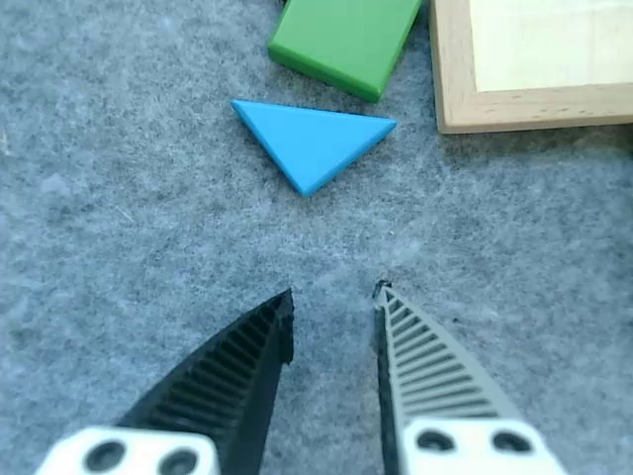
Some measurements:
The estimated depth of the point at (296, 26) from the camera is 0.122 m.
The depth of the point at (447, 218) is 0.128 m.
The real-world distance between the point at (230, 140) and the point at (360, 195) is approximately 0.041 m.
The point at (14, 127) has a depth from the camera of 0.130 m.
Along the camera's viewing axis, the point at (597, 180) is 0.129 m out.
